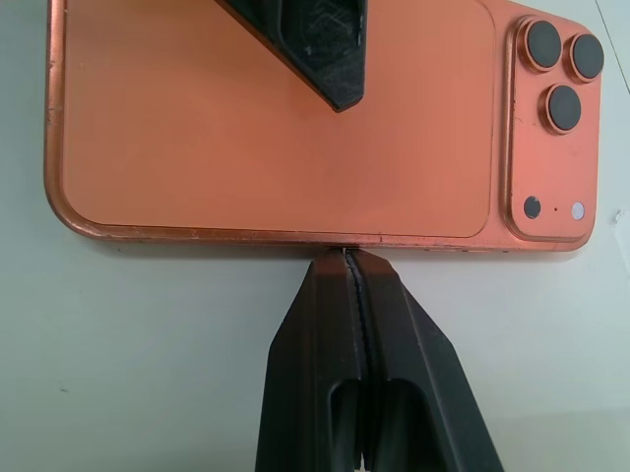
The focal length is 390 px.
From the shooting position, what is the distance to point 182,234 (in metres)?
0.08

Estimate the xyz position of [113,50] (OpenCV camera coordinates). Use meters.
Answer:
(-0.039, -0.037, 0.076)

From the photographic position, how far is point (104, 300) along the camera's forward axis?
0.290 feet

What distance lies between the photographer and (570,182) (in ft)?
0.41

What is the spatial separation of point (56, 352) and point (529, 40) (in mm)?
151

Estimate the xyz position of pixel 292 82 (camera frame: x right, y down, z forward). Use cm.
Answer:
(-0.4, -3.5, 8.8)

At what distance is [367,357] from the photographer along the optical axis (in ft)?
0.20

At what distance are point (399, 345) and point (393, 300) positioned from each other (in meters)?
0.01

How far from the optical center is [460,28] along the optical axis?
4.30 inches

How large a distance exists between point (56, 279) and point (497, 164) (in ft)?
0.39

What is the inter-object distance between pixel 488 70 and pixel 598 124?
5.7cm

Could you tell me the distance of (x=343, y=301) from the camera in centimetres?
6.9

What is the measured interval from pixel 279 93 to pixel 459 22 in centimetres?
6.2

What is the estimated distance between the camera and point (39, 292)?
0.09 m

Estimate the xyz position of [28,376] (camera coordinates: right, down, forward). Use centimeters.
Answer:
(-6.0, 3.0, 8.1)

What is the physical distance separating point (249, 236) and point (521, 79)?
9.7cm

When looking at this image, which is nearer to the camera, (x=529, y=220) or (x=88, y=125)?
(x=88, y=125)

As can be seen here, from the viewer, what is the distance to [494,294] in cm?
13.1

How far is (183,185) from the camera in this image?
0.265 feet

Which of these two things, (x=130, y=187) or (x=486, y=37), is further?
(x=486, y=37)
